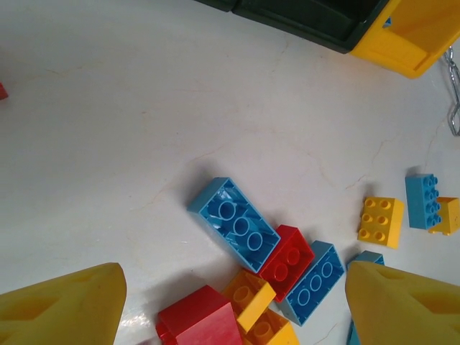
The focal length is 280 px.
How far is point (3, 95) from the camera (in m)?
0.140
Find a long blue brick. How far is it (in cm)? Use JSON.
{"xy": [422, 193], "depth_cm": 33.1}
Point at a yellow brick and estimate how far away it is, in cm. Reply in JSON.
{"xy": [382, 212], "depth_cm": 28.0}
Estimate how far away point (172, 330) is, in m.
0.161
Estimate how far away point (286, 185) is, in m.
0.242
